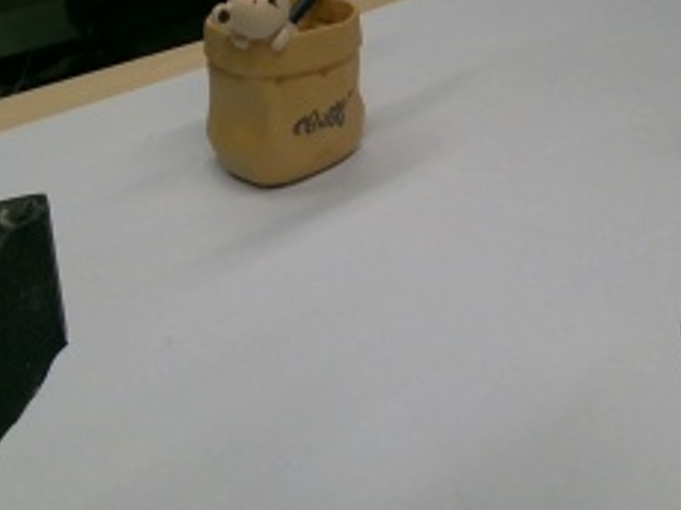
[request] Who's farther from the camera here, point <558, 131> or point <346, 278>?
A. point <346, 278>
B. point <558, 131>
[reply] B.
[request] Compute the norm of the vector from point <269, 311> to point <375, 393>.
A. 5.8 cm
B. 11.5 cm
C. 3.0 cm
D. 22.5 cm
[reply] A.
[request] Does point <263, 490> fall at a range of less than 40 cm from the camera?
A. Yes
B. No
[reply] A.
[request] What's the depth to point <620, 190>?
A. 14.6 cm
B. 31.7 cm
C. 149.1 cm
D. 68.8 cm
[reply] B.
[request] Is point <564, 16> at less than 80 cm from the camera?
A. No
B. Yes
[reply] B.
[request] Looking at this photo, what's the depth of point <269, 311>?
A. 25.9 cm
B. 13.7 cm
[reply] A.
[request] What distance is point <375, 393> from the camera at?
A. 35.0 cm
B. 84.4 cm
C. 22.6 cm
D. 54.4 cm
[reply] C.
